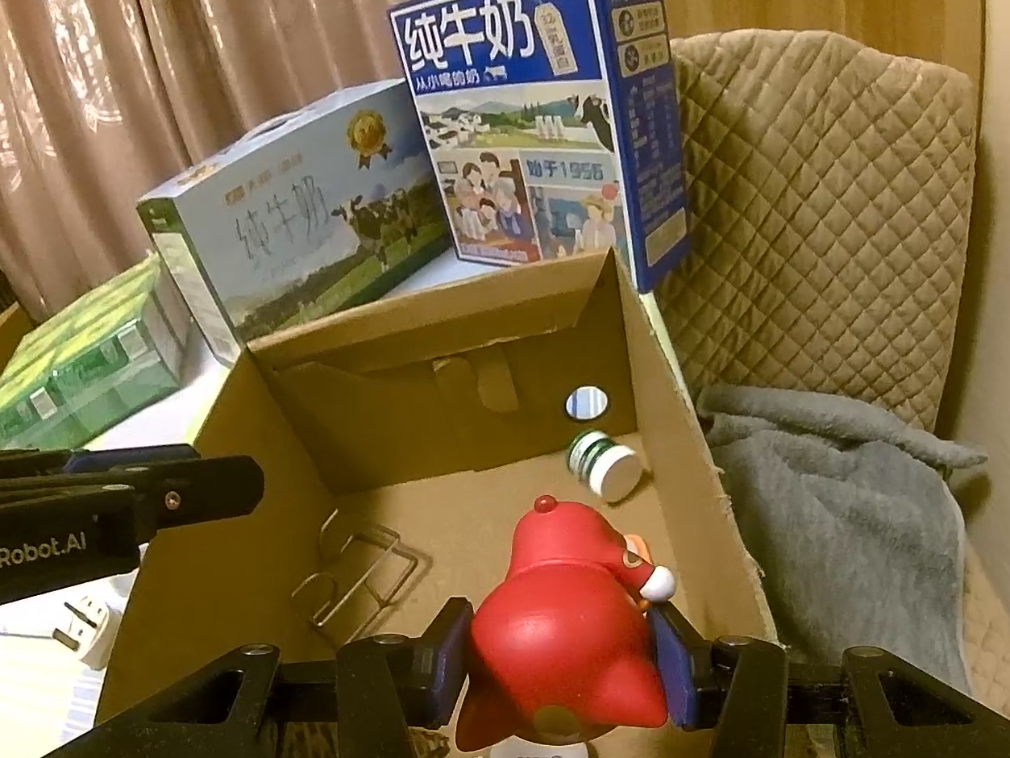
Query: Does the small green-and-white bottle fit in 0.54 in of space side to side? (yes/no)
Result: No.
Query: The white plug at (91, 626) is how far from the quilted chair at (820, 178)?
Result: 29.8 in.
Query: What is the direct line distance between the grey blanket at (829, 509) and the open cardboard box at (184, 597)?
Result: 22.2 in.
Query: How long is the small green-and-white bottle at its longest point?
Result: 1.8 in.
